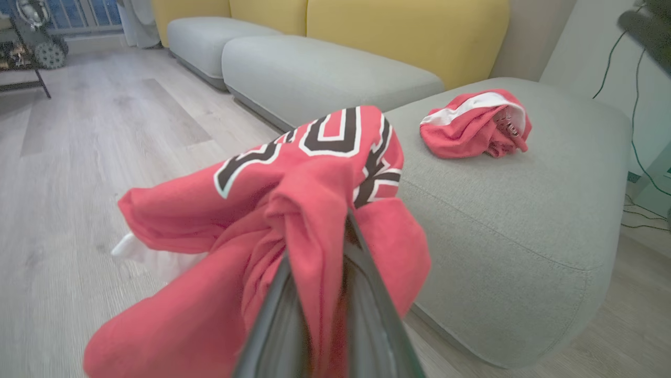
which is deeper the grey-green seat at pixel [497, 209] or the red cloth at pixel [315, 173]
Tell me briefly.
The grey-green seat, I'd say.
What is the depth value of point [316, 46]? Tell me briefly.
128.2 cm, roughly.
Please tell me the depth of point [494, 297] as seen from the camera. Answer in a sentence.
I'd estimate 37.8 cm.
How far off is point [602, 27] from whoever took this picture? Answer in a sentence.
The depth is 102.7 cm.
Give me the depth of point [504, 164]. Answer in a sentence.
The depth is 45.9 cm.
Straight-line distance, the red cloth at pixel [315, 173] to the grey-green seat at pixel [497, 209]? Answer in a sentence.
I get 40.6 cm.
